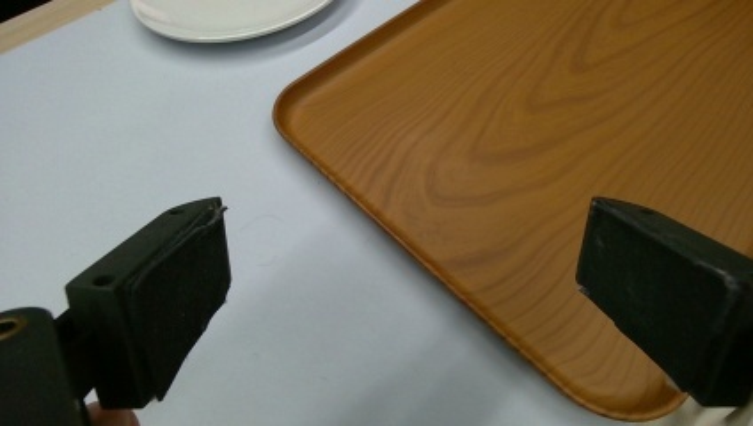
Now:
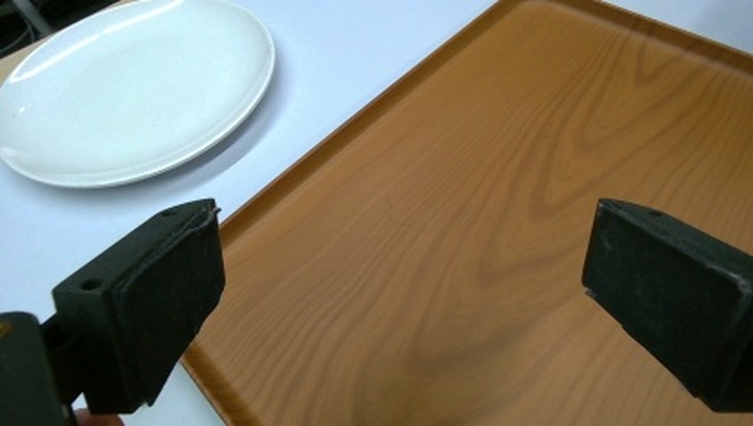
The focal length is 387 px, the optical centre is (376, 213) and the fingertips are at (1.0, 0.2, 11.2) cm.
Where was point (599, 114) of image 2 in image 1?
[635, 4]
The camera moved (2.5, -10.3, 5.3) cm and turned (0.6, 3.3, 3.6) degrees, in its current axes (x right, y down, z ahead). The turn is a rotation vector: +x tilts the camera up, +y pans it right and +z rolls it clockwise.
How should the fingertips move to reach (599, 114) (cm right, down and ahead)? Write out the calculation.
Same point in image 1: (635, 4)
Lens distortion: small
Corrected for the turn = (635, 4) rotated by (-0.6, -3.3, -3.6) degrees = (590, 2)
Disparity in y = 2 - 114 = -112 px
Pixels from centre = 2 - 213 = -211 px
Depth = (focal length * move down - pixels from centre * move ahead) / disparity = (387 * (-10.3) - (-211) * 5.3) / (-112) = (-3986.1 - (-1118.3)) / (-112) = -2867.8 / (-112) = 25.6 cm
Right of the camera ≈ 14.9 cm
Down from the camera ≈ -6.6 cm
From the fingertips = (right, down, depth) - fingertips = (14.9, -6.6, 25.6) - (1.0, 0.2, 11.2) = (13.9, -6.8, 14.4) cm
Between the fingers? no
